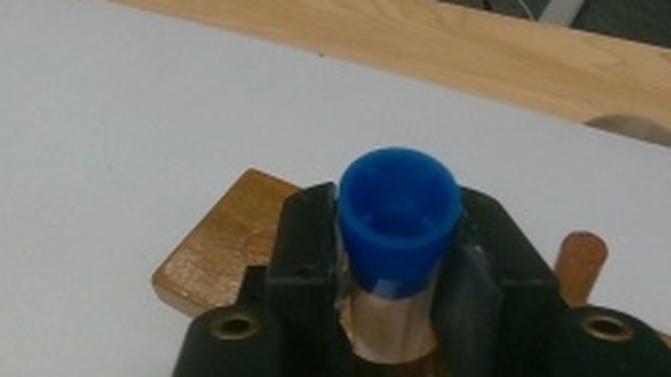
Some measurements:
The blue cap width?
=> 16 mm
